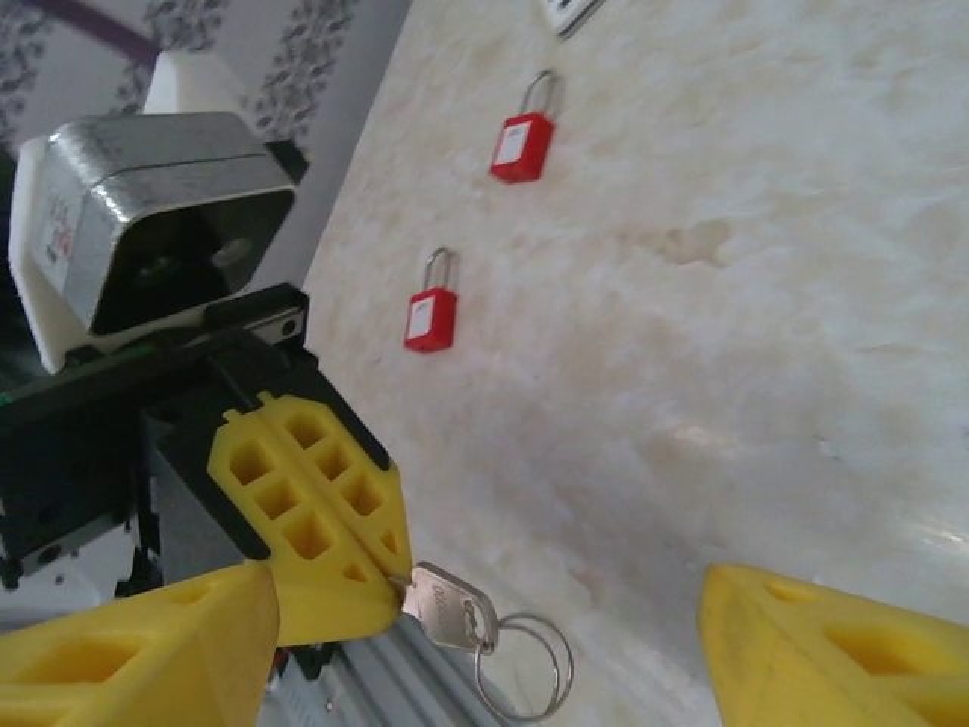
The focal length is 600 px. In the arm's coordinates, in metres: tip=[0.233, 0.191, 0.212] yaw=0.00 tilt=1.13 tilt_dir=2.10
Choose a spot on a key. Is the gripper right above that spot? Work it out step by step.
Key: pixel (448, 606)
Spot straight below the gripper: (885, 623)
Offset right in the image ≈ -0.043 m
Offset up in the image ≈ 0.002 m
Image right, in the arm's axes = (cos(yaw), sin(yaw)) = (cos(0.00), sin(0.00)) = (1.000, 0.000)
Image up, in the arm's axes = (-sin(yaw), cos(yaw)) = (0.000, 1.000)
Move = offset right × image right + offset up × image up = -0.043 × (1.000, 0.000) + 0.002 × (0.000, 1.000) = (-0.043, 0.002) m
Goal = tip + move = (0.233, 0.191) + (-0.043, 0.002) = (0.190, 0.193) m
Distance to move = √((-0.043)² + 0.002²) = 0.043 m
Lined up (within 0.02 m)? 0.043 ≥ 0.02, so no
